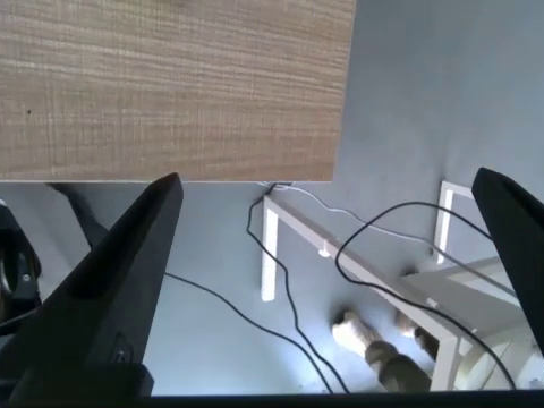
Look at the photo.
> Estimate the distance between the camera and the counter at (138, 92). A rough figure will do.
About 23 centimeters.
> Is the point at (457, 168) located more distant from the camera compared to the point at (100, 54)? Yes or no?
Yes.
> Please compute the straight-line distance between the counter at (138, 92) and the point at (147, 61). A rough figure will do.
About 2 centimeters.
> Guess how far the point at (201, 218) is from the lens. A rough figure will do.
About 101 centimeters.
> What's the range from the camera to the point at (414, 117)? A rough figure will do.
About 124 centimeters.
